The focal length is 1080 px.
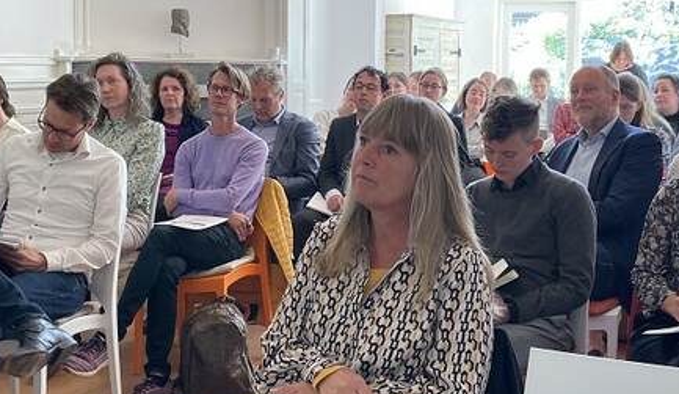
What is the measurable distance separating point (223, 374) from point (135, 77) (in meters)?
1.48

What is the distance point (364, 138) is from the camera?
2.18 meters

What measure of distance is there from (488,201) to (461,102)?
15.3 ft

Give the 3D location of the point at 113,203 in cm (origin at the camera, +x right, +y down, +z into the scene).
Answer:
(-80, 2, 383)

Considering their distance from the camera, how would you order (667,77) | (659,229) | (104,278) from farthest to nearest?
(667,77) > (104,278) > (659,229)

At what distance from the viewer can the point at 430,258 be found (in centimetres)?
207

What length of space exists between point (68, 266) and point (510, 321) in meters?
1.52

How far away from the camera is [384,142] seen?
2.15 meters

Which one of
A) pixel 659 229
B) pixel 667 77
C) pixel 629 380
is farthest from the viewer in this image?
pixel 667 77

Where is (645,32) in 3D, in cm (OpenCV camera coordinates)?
(359, -193, 1285)

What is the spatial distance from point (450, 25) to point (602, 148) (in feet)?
26.8

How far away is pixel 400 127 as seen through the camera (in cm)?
214

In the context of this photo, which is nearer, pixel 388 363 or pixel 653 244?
pixel 388 363

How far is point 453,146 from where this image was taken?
7.18 feet

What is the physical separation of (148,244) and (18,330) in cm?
116

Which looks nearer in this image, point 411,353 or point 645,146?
point 411,353

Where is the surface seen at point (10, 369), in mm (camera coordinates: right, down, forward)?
(-1009, 528, 3284)

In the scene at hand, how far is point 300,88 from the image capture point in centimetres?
913

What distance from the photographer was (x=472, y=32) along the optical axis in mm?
13093

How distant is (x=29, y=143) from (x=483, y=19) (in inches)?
381

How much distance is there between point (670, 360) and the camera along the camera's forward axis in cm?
294

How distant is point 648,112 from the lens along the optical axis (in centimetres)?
551

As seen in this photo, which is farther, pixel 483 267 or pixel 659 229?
pixel 659 229
